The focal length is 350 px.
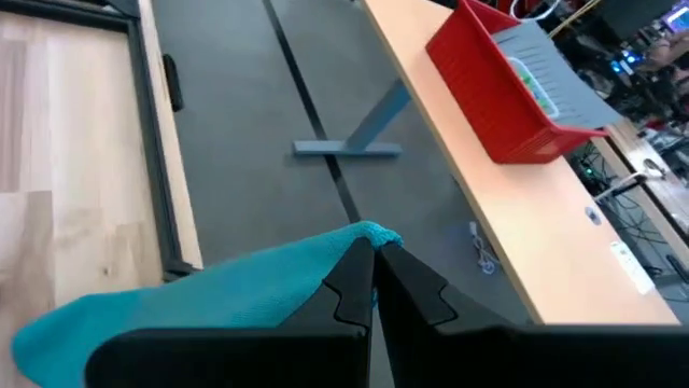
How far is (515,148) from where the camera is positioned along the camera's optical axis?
1.063m

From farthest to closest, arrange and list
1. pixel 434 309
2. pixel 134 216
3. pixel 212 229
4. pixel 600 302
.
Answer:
pixel 212 229 > pixel 600 302 > pixel 134 216 > pixel 434 309

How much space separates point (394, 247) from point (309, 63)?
8.040 ft

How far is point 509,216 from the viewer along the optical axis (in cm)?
101.9

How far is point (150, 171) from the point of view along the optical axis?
1.497 ft

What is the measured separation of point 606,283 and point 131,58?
138.8 centimetres

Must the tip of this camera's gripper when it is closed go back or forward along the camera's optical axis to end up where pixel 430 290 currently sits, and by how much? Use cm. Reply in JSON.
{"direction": "back", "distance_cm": 3.8}

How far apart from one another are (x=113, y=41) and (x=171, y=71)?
0.311ft

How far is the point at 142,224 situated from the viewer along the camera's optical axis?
0.423 meters

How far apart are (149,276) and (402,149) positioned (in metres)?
2.058

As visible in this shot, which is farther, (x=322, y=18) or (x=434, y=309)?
(x=322, y=18)

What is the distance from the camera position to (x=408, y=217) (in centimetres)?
203.8

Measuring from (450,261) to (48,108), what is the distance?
1.942 m

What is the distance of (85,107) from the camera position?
462mm

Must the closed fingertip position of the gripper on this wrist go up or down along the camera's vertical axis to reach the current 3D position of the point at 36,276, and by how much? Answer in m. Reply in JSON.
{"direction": "down", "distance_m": 0.062}

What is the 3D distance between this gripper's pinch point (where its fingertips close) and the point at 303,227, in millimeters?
1549

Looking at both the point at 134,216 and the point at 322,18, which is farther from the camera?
the point at 322,18

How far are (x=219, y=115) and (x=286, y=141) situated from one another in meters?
0.361

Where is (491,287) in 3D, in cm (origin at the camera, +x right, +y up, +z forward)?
(88.8, -54.8, 208.5)

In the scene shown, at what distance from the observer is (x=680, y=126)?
208.2cm

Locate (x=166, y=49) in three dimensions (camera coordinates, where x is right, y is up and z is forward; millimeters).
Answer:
(-914, 757, 1797)

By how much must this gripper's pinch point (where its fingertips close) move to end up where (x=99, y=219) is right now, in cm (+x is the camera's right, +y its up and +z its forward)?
(-29.2, -0.9, 29.2)

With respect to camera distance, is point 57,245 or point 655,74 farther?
point 655,74

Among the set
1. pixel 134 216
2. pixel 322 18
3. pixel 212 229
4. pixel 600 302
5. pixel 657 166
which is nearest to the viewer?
pixel 134 216

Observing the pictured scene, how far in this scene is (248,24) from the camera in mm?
2267

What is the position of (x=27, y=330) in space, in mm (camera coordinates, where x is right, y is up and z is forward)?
(-285, -122, 314)

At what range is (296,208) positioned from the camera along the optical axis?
1672 mm
